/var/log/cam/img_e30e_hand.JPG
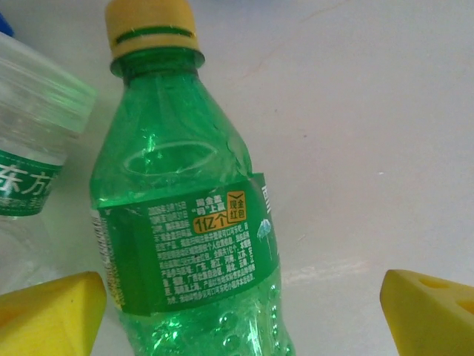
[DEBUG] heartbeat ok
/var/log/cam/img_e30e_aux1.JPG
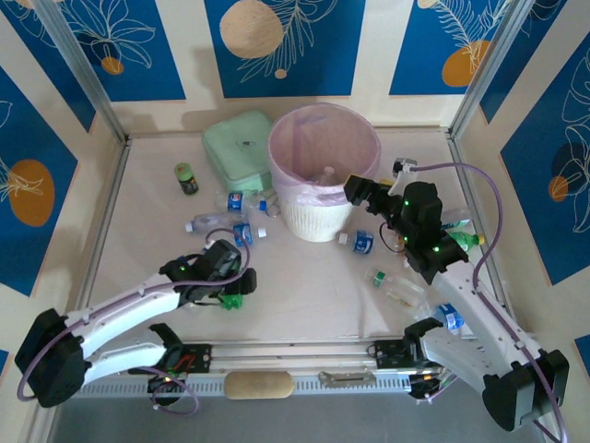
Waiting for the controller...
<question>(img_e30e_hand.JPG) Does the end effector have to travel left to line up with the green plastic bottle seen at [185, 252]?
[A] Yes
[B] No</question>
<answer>A</answer>
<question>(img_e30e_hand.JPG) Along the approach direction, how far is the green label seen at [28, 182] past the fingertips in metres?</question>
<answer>0.010 m.</answer>
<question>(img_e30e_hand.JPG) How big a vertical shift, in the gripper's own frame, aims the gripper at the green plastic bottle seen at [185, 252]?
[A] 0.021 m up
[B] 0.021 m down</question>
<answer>A</answer>
